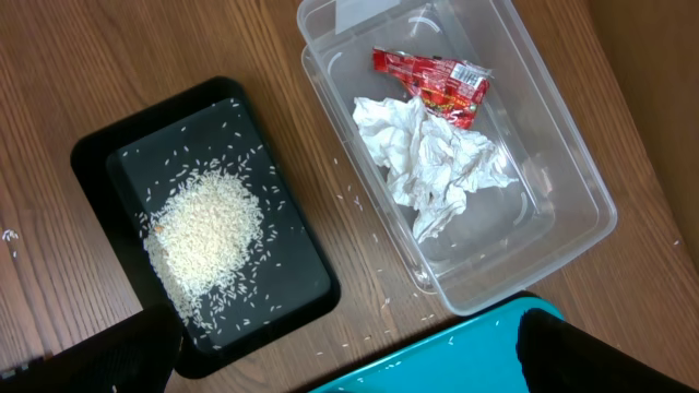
The horizontal direction the black tray near 122,154 must move in the image to reach the teal tray near 462,360 is right.
Toward the teal tray near 462,360, the black tray near 122,154 must move in the image in this vertical direction: down.
